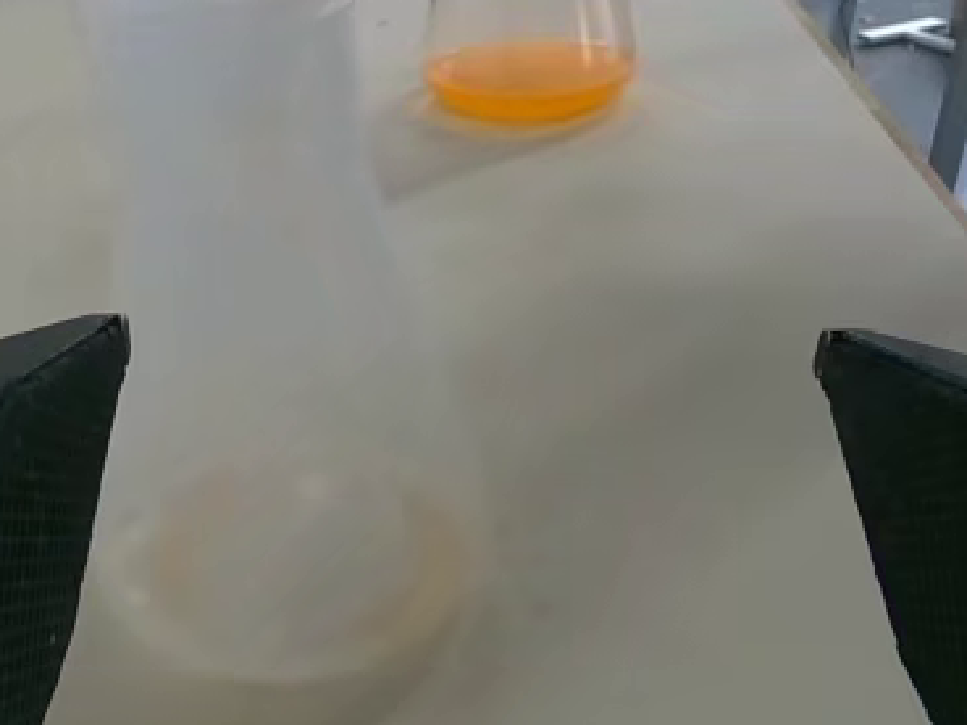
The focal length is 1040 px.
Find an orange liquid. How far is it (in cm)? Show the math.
Position in the image: (534, 80)
Endpoints: (429, 81), (629, 81)
Size in the image = 629 - 429 = 200 px
True size ~ 8.6 cm
Distance = focal length * true size / size in the image = 1040 * 8.6 / 200 = 44.7 cm
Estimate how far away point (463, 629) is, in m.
0.20
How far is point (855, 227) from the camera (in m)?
0.35
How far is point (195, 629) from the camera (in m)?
0.20
